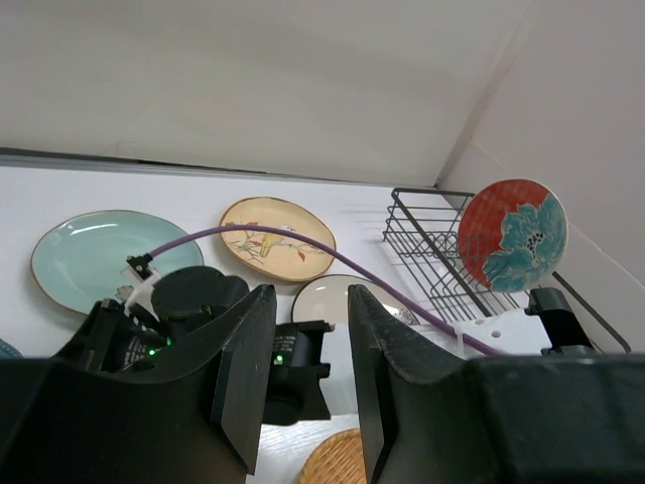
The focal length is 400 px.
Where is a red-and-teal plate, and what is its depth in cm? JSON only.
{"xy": [511, 237], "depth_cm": 73.1}
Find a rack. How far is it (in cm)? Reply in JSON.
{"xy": [426, 262], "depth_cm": 79.0}
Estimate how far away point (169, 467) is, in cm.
6.0
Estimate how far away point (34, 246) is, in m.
0.495
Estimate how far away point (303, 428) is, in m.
0.448
